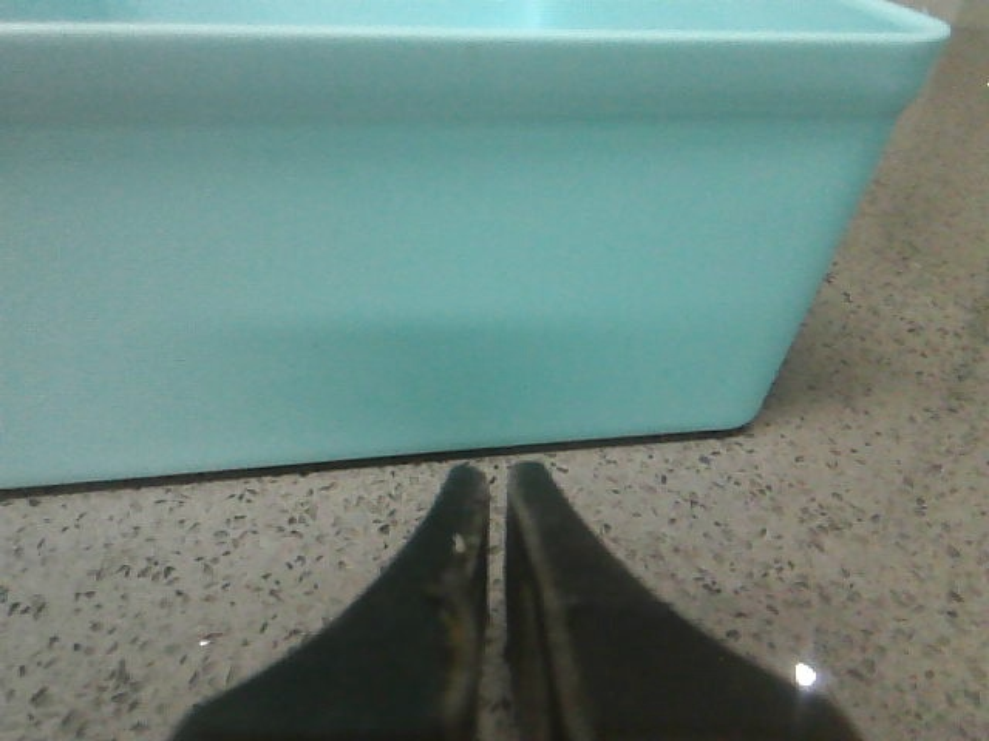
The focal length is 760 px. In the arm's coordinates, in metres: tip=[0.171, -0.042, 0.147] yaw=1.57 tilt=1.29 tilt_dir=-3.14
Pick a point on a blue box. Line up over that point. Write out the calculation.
Blue box: at (435, 249)
Going straight down, the gripper lands at: (485, 700)
Error right in the picture ≈ -0.012 m
Error up in the picture ≈ 0.054 m
Picture right, in the arm's axes = (cos(yaw), sin(yaw)) = (cos(1.57), sin(1.57)) = (0.001, 1.000)
Picture up, in the arm's axes = (-sin(yaw), cos(yaw)) = (-1.000, 0.001)
Move = error right × picture right + error up × picture up = -0.012 × (0.001, 1.000) + 0.054 × (-1.000, 0.001) = (-0.054, -0.012) m
New position = tip + move = (0.171, -0.042) + (-0.054, -0.012) = (0.117, -0.054) m
Length of the move = √((-0.054)² + (-0.012)²) = 0.055 m
Already lined up (within 0.02 m)? 0.055 ≥ 0.02, so no
